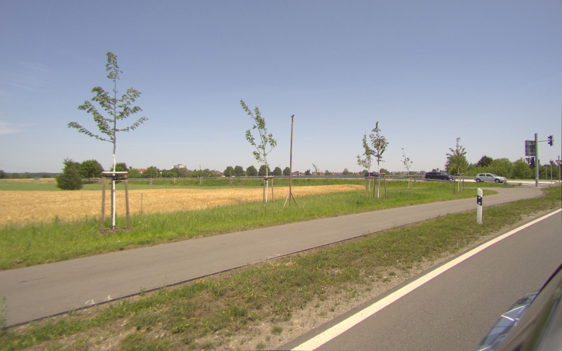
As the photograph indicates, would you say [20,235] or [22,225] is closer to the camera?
[20,235]

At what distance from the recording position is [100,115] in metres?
8.88

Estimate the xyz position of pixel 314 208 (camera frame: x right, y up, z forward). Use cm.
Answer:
(171, -160, 1320)

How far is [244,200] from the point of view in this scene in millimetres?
20456

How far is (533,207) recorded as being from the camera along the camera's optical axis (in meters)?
12.5

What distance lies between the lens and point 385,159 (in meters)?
18.6

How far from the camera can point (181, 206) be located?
1685 cm

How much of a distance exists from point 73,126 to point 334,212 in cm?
983

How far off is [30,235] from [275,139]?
13352 mm

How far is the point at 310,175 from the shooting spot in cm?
6921

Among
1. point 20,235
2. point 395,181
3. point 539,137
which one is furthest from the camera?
point 395,181

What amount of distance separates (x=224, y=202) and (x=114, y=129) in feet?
34.4

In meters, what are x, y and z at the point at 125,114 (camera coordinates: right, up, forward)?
(-4.94, 1.80, 9.44)

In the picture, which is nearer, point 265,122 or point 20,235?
point 20,235

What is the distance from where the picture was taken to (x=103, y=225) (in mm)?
9743

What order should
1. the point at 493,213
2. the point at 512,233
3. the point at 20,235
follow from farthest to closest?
the point at 493,213 → the point at 20,235 → the point at 512,233

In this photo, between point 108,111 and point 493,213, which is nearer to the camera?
point 108,111

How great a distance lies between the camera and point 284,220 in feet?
34.5

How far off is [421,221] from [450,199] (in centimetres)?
1180

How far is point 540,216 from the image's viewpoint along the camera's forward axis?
992 cm

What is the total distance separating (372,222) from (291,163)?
5462 millimetres

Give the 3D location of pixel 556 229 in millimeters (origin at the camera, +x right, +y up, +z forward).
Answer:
(7274, -1441, 7571)

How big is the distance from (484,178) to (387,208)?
42.2m
